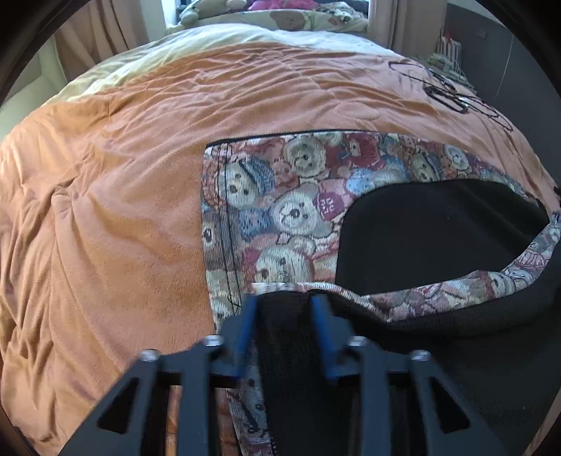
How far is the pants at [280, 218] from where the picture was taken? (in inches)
Depth: 5.5 in.
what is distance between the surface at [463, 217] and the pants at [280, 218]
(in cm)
It comes to 16.2 cm.
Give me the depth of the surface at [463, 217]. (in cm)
Estimated at 14.0 cm.
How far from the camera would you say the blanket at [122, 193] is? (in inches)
The camera is 5.8 in from the blanket at [122, 193].
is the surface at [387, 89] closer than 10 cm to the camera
No
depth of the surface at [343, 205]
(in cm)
The surface at [343, 205] sits about 14.4 cm away.
